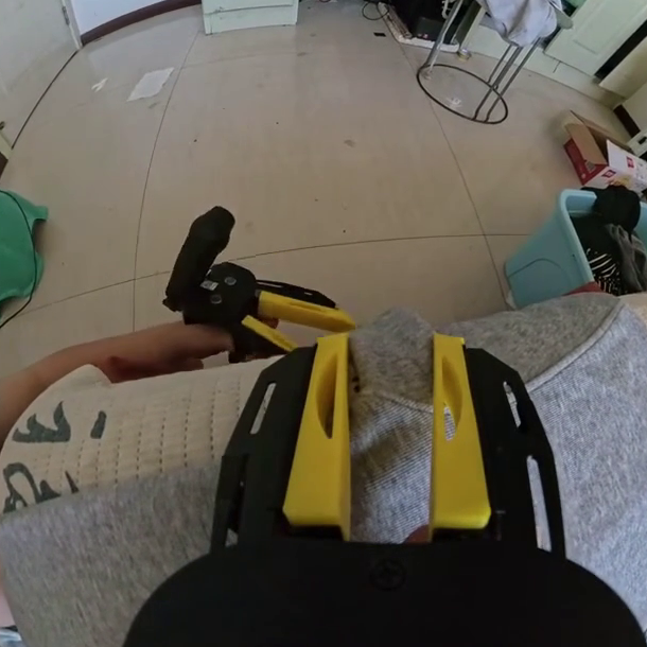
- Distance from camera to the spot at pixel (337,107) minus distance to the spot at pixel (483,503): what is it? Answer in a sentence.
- The range offset of the spot at pixel (337,107) beyond the spot at pixel (483,503) is 88.6 centimeters.
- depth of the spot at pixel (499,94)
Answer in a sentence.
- The estimated depth of the spot at pixel (499,94) from the camera is 102.2 centimeters.
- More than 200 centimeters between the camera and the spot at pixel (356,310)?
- no
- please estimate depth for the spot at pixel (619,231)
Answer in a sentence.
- From where the picture was taken, the spot at pixel (619,231) is about 57.4 centimeters away.
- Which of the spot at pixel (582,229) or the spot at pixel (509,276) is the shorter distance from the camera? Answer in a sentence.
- Comparing the spot at pixel (582,229) and the spot at pixel (509,276), the smaller distance from the camera belongs to the spot at pixel (582,229).
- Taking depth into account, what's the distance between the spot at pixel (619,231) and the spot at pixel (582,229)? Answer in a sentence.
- distance from the spot at pixel (619,231) to the spot at pixel (582,229) is roughly 14.1 centimeters
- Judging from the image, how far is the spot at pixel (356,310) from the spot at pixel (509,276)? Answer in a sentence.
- The direct distance between the spot at pixel (356,310) and the spot at pixel (509,276) works out to 52.5 centimeters.
